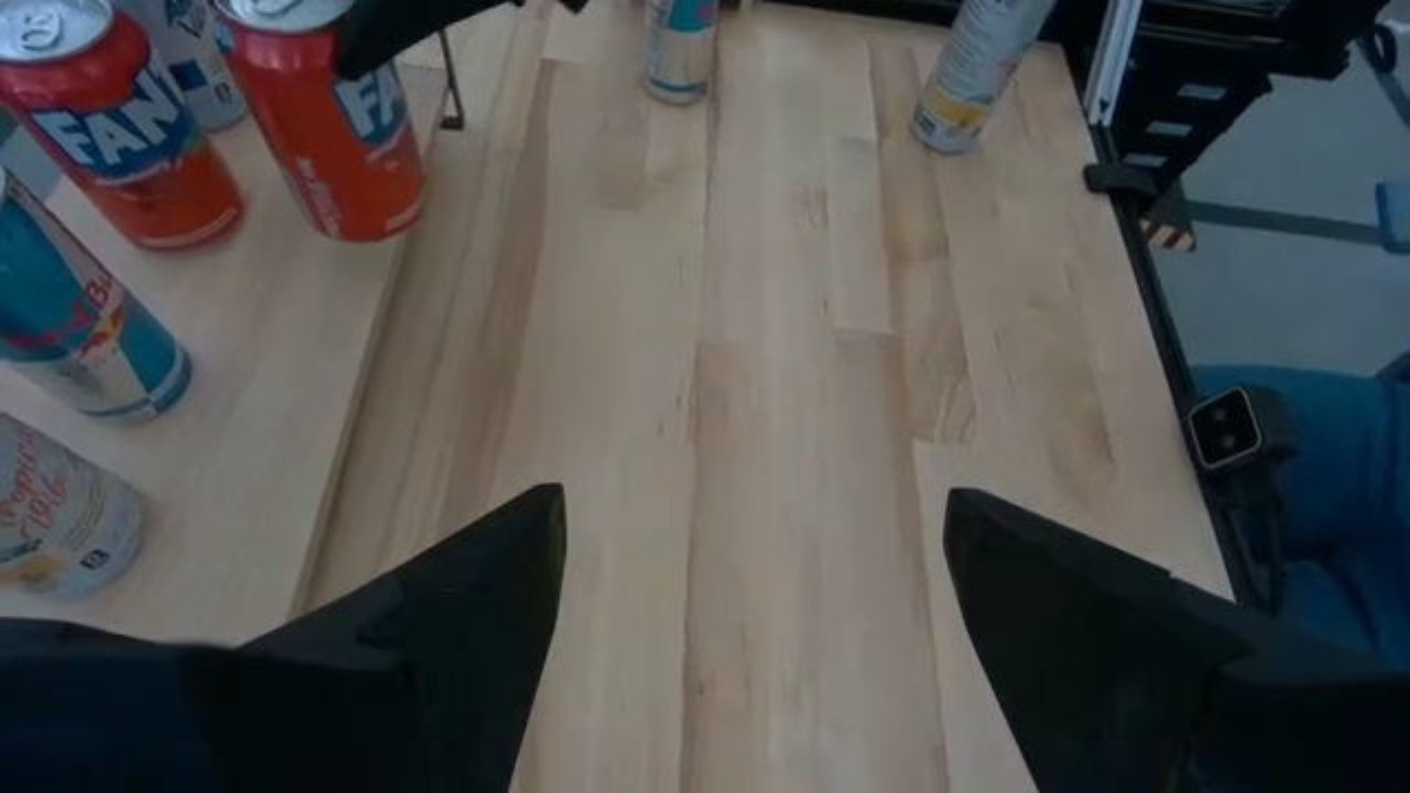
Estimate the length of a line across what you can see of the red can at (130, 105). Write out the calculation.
True size: about 6.8 cm
Opposite edges: (60, 167), (169, 71)
Size in pixels = sqrt((169 - 60)^2 + (167 - 71)^2) = 145 px
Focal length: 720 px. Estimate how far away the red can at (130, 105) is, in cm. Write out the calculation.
Distance from the camera = focal length * true size / size in pixels = 720 * 6.8 / 145 = 33.8 cm
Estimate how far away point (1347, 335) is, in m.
1.705
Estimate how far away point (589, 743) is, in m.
0.350
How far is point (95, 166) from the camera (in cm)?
33.5
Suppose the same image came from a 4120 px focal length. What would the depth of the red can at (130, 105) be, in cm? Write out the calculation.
Distance from the camera = focal length * true size / size in pixels = 4120 * 6.8 / 145 = 193.2 cm
